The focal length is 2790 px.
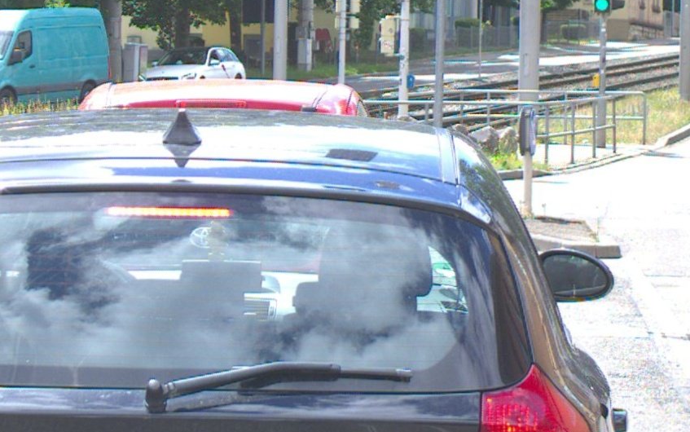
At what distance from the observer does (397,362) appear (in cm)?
504

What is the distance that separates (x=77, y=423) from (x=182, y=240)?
37 centimetres

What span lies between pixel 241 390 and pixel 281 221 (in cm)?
29

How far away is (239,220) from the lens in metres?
4.60

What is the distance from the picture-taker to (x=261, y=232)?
183 inches

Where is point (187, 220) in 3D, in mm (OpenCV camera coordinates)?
(-263, 8, 4666)

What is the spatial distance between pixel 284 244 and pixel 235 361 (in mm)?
322

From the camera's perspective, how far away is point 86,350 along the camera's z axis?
4889 millimetres

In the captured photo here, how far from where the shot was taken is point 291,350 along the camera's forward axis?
5068 millimetres

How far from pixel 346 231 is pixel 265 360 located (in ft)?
1.39

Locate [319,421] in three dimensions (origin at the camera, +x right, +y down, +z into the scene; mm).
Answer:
(-40, 323, 4436)

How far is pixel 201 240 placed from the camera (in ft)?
15.1

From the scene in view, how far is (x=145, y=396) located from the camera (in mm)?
4318

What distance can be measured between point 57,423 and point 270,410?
0.34 metres

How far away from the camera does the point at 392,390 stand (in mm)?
4497

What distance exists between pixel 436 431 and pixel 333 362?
0.61 meters

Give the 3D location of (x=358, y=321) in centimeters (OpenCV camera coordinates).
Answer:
(2, 19, 512)

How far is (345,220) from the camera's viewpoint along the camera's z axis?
461 cm
